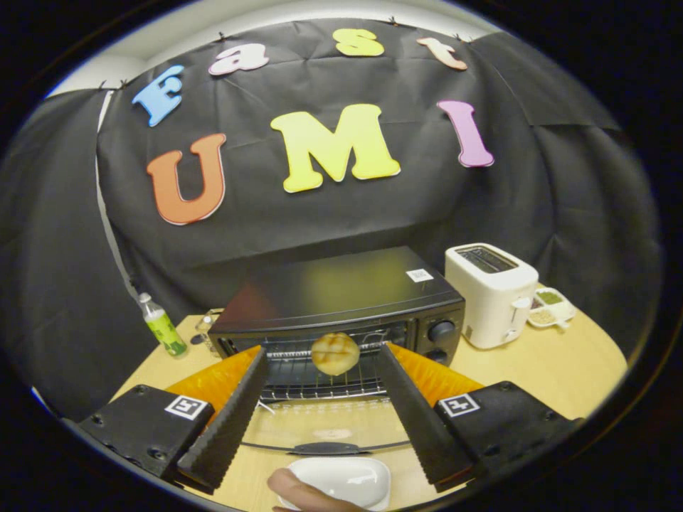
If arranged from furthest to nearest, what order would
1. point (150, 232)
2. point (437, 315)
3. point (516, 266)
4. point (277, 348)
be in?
1. point (150, 232)
2. point (277, 348)
3. point (516, 266)
4. point (437, 315)

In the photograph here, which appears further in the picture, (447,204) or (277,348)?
(447,204)

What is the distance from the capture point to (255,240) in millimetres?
627

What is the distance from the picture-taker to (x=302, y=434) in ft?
0.764

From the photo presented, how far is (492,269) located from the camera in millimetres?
331

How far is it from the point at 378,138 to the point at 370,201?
0.779 ft

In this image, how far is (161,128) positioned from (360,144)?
29.02 inches

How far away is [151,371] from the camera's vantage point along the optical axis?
1.161 feet

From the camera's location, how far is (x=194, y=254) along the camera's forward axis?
0.617 meters

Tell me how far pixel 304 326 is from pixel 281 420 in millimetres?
212

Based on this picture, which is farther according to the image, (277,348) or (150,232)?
(150,232)

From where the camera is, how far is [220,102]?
54.3cm

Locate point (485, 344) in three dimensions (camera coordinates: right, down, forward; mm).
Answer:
(257, 172, 323)

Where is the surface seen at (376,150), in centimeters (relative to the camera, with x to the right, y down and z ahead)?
(10.9, -35.8, 61.9)

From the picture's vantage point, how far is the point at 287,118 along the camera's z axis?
0.592 metres

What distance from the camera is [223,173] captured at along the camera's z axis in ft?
1.952

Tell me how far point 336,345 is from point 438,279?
0.166m

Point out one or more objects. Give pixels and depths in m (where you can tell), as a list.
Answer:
- toaster (490,292): 0.290 m
- bun (335,354): 0.278 m
- white dish (346,478)
- dropped oven door (325,427): 0.246 m
- desk (538,363)
